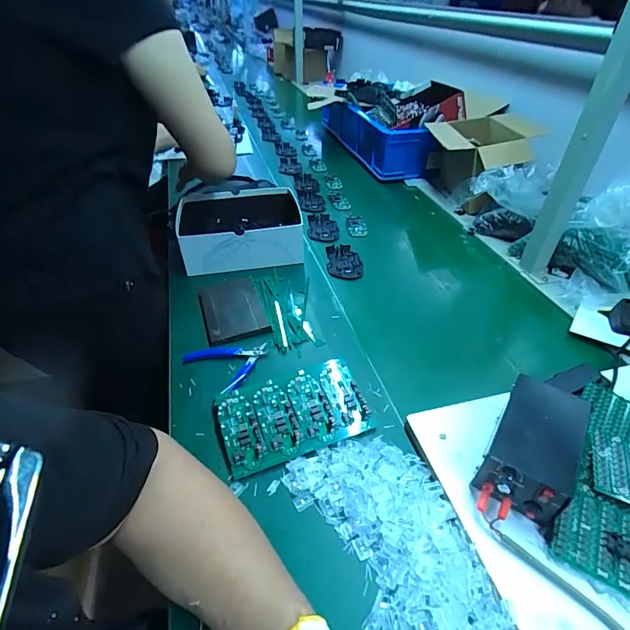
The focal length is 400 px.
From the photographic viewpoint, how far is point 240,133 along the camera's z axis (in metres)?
1.306

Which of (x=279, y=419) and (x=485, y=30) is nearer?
(x=279, y=419)

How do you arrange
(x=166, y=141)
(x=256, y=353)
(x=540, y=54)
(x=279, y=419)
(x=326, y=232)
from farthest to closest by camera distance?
(x=540, y=54) → (x=166, y=141) → (x=326, y=232) → (x=256, y=353) → (x=279, y=419)

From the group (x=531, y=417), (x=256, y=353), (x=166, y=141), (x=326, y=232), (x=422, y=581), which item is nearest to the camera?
(x=422, y=581)

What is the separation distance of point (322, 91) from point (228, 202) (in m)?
0.698

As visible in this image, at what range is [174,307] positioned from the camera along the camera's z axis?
64.8 cm

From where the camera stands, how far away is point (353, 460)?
474 millimetres

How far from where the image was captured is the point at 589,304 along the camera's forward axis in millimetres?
734

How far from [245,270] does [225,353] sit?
0.735ft

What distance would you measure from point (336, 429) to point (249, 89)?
5.976ft

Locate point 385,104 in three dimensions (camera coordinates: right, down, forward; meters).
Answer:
(0.221, -0.658, 1.241)

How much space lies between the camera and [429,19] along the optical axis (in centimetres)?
196.7

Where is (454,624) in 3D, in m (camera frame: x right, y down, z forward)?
(0.123, 0.274, 0.352)

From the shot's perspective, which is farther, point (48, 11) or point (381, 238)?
point (381, 238)

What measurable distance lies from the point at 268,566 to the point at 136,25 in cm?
68.4

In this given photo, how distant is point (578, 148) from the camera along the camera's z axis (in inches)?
27.65

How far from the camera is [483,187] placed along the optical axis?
0.890 metres

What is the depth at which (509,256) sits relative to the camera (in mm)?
878

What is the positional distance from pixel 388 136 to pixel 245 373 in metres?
0.838

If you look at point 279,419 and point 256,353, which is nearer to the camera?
point 279,419

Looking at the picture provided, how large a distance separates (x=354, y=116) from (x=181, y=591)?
1281 mm

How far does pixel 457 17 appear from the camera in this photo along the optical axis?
1863 millimetres

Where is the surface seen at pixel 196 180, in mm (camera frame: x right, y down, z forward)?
(-256, -291, 862)
